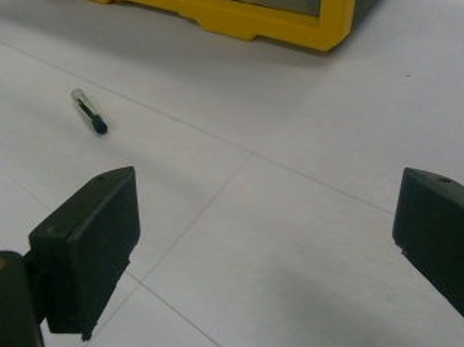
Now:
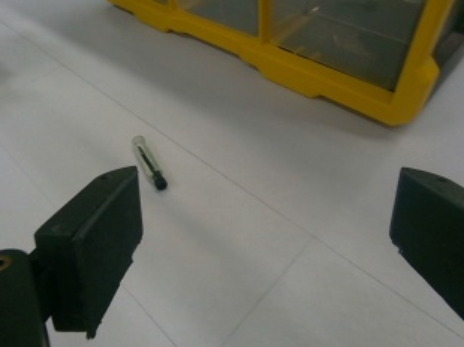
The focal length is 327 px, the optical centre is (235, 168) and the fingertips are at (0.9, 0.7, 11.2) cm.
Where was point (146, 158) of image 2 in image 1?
[85, 107]
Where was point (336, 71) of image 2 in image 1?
[268, 8]
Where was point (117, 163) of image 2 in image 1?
[57, 118]
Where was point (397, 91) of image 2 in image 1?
[321, 13]
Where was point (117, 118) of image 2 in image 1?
[57, 80]
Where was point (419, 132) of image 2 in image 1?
[352, 56]
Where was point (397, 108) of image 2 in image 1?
[325, 30]
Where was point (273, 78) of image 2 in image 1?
[211, 28]
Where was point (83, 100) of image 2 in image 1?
[22, 70]
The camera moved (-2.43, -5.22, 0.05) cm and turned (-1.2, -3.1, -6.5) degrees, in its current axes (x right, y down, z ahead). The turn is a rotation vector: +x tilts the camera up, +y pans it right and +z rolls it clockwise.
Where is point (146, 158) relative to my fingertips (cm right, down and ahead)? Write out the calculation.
Match in image 1: (85, 107)
Lens distortion: small
Corrected for the turn = (85, 107) rotated by (1.2, 3.1, 6.5) degrees = (113, 86)
Disparity in y = 86 − 158 = -72 px
Pixels from centre = 86 − 168 = -82 px
Depth = (focal length × move down − pixels from centre × move ahead) ÷ disparity = (327 × (-5.22) − (-82) × 0.05) ÷ (-72) = (-1706.94 − (-4.1)) ÷ (-72) = -1702.84 ÷ (-72) = 23.7 cm
Right of the camera = (x − centre x) × depth ÷ focal length = (146 − 235) × 23.7 ÷ 327 = -6.5 cm
Down from the camera = (y − centre y) × depth ÷ focal length = (158 − 168) × 23.7 ÷ 327 = -0.7 cm
Offset = (right, down, depth) − fingertips = (-6.5, -0.7, 23.7) − (0.9, 0.7, 11.2) = (-7.4, -1.4, 12.5) cm
Between the fingers? no
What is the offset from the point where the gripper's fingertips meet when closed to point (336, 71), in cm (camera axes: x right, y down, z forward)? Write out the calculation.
Match in image 1: (268, 8)
Lens distortion: small
Corrected for the turn = (268, 8) rotated by (1.2, 3.1, 6.5) degrees = (305, 4)
Disparity in y = 4 − 71 = -67 px
Pixels from centre = 4 − 168 = -164 px
Depth = (focal length × move down − pixels from centre × move ahead) ÷ disparity = (327 × (-5.22) − (-164) × 0.05) ÷ (-67) = (-1706.94 − (-8.2)) ÷ (-67) = -1698.74 ÷ (-67) = 25.4 cm
Right of the camera = (x − centre x) × depth ÷ focal length = (336 − 235) × 25.4 ÷ 327 = 7.8 cm
Down from the camera = (y − centre y) × depth ÷ focal length = (71 − 168) × 25.4 ÷ 327 = -7.5 cm
Offset = (right, down, depth) − fingertips = (7.8, -7.5, 25.4) − (0.9, 0.7, 11.2) = (6.9, -8.2, 14.2) cm
Between the fingers? no
